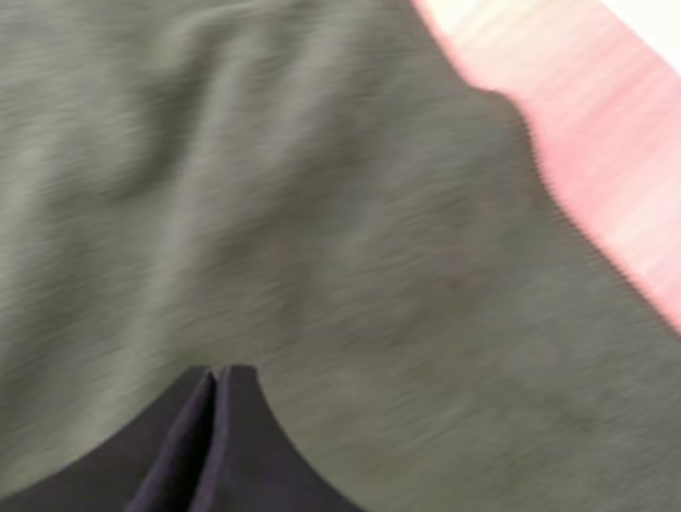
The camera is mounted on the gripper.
For this image, determine the depth of the towel at 254,161. Answer in inches. Tell me briefly. Answer: 8.6in, roughly.
What distance separates the spot at 403,136 from the camera in inches? Tell me briefly. Answer: Maybe 8.6in.
Camera distance of the spot at 445,511 in inches? Tell me briefly. Answer: The depth is 7.8in.
Is the spot at 512,336 less than 5in away from where the picture was taken? (Y/N) Answer: N
